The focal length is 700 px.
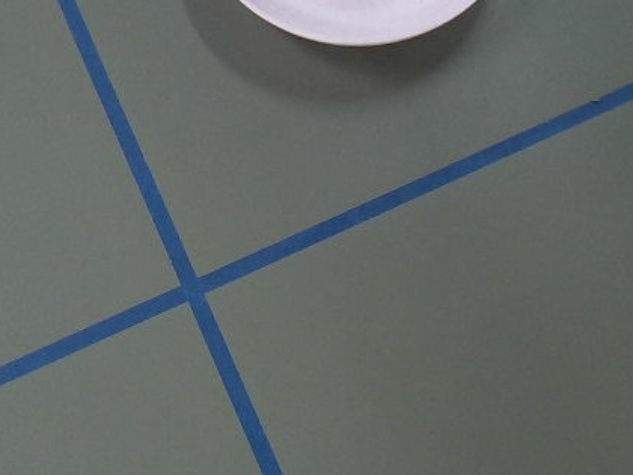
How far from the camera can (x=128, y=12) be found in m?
0.44

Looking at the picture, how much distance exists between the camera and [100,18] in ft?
1.45

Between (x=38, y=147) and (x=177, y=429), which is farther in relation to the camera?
(x=38, y=147)

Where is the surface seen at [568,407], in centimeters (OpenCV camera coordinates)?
(14.2, 9.6, 39.1)

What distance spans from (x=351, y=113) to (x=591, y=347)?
196 millimetres

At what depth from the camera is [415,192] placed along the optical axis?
0.42m

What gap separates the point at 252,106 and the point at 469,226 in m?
0.15

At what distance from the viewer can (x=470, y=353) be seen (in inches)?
15.66

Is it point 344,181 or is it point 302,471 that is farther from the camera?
point 344,181

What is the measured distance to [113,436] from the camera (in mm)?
386

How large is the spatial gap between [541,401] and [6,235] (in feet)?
1.06

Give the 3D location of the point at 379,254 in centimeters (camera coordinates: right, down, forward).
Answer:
(3.7, 1.0, 41.0)

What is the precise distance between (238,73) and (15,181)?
148mm

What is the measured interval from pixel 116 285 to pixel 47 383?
6.6 centimetres

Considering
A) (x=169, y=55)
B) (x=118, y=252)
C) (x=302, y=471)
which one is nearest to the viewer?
(x=302, y=471)

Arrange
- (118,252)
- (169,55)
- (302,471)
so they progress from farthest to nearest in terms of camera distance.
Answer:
1. (169,55)
2. (118,252)
3. (302,471)

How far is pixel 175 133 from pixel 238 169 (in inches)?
1.76

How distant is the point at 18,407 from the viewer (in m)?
0.39

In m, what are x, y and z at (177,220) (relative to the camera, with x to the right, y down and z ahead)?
(-0.082, -0.010, 0.413)

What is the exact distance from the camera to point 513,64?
43.7cm

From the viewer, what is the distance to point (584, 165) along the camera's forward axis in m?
0.42

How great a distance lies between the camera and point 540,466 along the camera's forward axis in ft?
1.26
